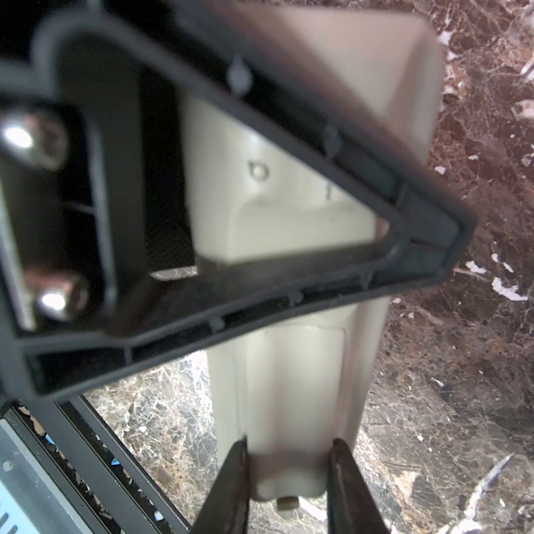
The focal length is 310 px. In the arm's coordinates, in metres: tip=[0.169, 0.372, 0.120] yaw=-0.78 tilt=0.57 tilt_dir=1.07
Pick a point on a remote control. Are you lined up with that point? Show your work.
Remote control: pixel (301, 400)
Going straight down, the gripper lands at: (281, 456)
Offset right in the picture ≈ 0.009 m
Offset up in the picture ≈ 0.021 m
Picture right, in the arm's axes = (cos(yaw), sin(yaw)) = (cos(-0.78), sin(-0.78)) = (0.711, -0.703)
Picture up, in the arm's axes = (-sin(yaw), cos(yaw)) = (0.703, 0.711)
Move = offset right × picture right + offset up × picture up = 0.009 × (0.711, -0.703) + 0.021 × (0.703, 0.711) = (0.021, 0.009) m
New position = tip + move = (0.169, 0.372) + (0.021, 0.009) = (0.190, 0.381) m
Distance to move = √(0.021² + 0.009²) = 0.023 m
Lined up (within 0.02 m)? 0.023 ≥ 0.02, so no
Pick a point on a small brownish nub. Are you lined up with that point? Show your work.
Small brownish nub: pixel (287, 504)
Going straight down, the gripper lands at: (281, 456)
Offset right in the picture ≈ 0.002 m
Offset up in the picture ≈ -0.011 m
Picture right, in the arm's axes = (cos(yaw), sin(yaw)) = (cos(-0.78), sin(-0.78)) = (0.711, -0.703)
Picture up, in the arm's axes = (-sin(yaw), cos(yaw)) = (0.703, 0.711)
Move = offset right × picture right + offset up × picture up = 0.002 × (0.711, -0.703) + (-0.011) × (0.703, 0.711) = (-0.006, -0.009) m
New position = tip + move = (0.169, 0.372) + (-0.006, -0.009) = (0.163, 0.363) m
Distance to move = √((-0.006)² + (-0.009)²) = 0.011 m
Lined up (within 0.02 m)? 0.011 < 0.02, so yes
